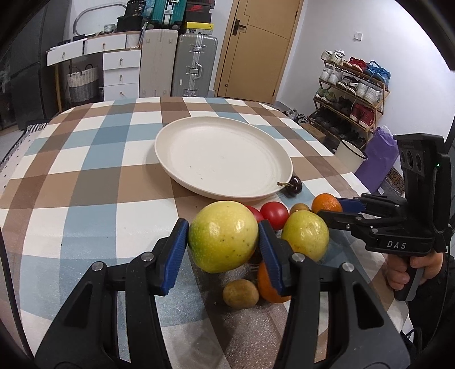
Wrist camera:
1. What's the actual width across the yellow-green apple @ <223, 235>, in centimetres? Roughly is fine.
Approx. 5 centimetres.
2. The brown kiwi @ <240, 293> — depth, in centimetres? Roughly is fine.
Approx. 11 centimetres.
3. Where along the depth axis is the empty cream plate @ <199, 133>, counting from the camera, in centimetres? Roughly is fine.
Approx. 31 centimetres.
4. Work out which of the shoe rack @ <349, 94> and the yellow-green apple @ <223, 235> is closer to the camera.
The yellow-green apple.
